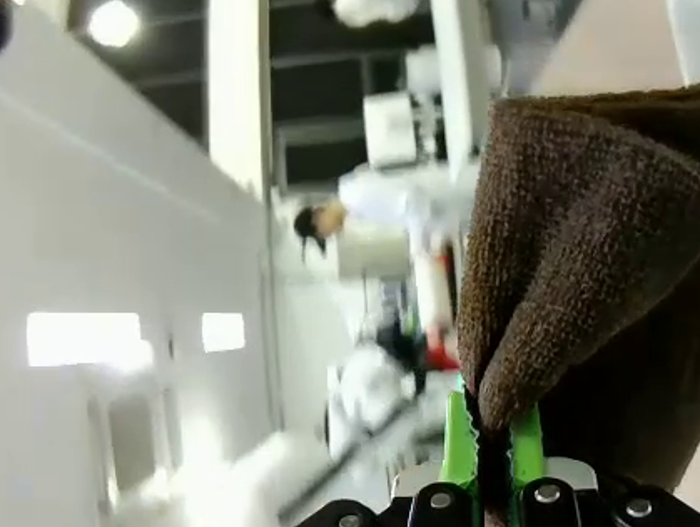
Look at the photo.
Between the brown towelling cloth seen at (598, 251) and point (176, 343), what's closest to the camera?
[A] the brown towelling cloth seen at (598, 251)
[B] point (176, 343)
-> [A]
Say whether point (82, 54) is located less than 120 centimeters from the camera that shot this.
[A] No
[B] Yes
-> [A]
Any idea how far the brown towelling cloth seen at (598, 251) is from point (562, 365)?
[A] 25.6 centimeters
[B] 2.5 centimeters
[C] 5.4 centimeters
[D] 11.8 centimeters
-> [B]
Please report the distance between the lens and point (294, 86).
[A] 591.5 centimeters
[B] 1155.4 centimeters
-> [A]
